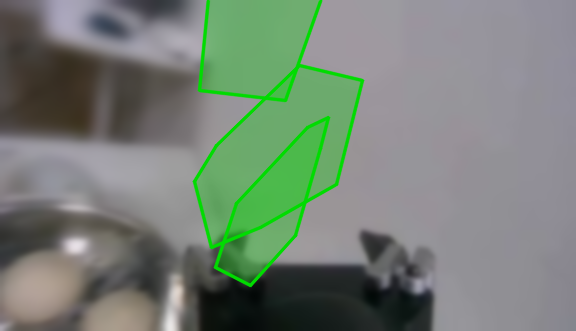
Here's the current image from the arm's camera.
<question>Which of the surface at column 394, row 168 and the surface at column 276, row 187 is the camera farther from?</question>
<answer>the surface at column 276, row 187</answer>
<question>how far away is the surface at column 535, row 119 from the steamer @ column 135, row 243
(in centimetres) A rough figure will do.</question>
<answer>45 centimeters</answer>
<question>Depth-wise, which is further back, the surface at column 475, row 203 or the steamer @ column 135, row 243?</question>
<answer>the steamer @ column 135, row 243</answer>
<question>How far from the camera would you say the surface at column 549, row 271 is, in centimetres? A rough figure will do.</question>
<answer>25 centimeters</answer>
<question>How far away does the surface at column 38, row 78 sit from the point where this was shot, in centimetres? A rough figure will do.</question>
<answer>127 centimeters</answer>
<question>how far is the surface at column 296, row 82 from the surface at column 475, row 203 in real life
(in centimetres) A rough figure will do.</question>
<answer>34 centimeters</answer>
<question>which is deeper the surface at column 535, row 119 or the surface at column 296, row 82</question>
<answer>the surface at column 296, row 82</answer>
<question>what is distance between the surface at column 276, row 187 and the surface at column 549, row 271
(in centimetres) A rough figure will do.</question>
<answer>40 centimeters</answer>
